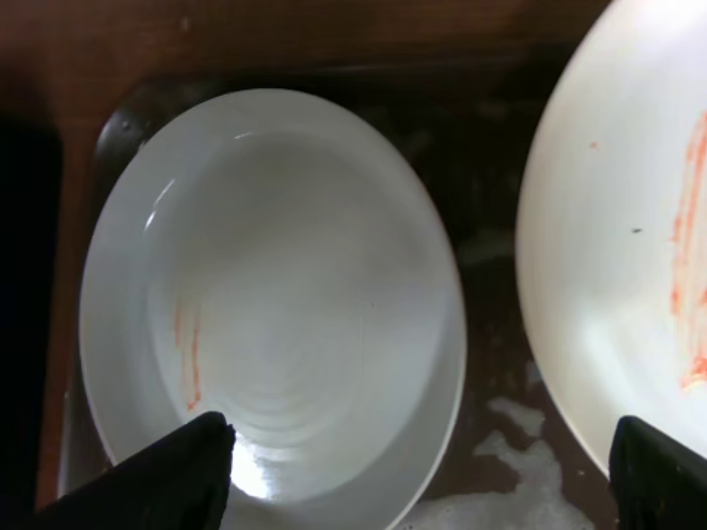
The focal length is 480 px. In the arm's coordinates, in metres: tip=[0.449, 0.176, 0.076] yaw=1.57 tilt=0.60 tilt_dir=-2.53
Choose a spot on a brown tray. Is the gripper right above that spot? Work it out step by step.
Brown tray: at (457, 108)
Spot straight below the gripper: (502, 373)
Gap right in the image ≈ -0.016 m
Gap up in the image ≈ 0.097 m
Image right, in the arm's axes = (cos(yaw), sin(yaw)) = (cos(1.57), sin(1.57)) = (0.001, 1.000)
Image up, in the arm's axes = (-sin(yaw), cos(yaw)) = (-1.000, 0.001)
Move = gap right × image right + gap up × image up = -0.016 × (0.001, 1.000) + 0.097 × (-1.000, 0.001) = (-0.097, -0.016) m
Target = tip + move = (0.449, 0.176) + (-0.097, -0.016) = (0.352, 0.160) m
Length of the move = √((-0.097)² + (-0.016)²) = 0.098 m
Lined up (within 0.02 m)? 0.098 ≥ 0.02, so no
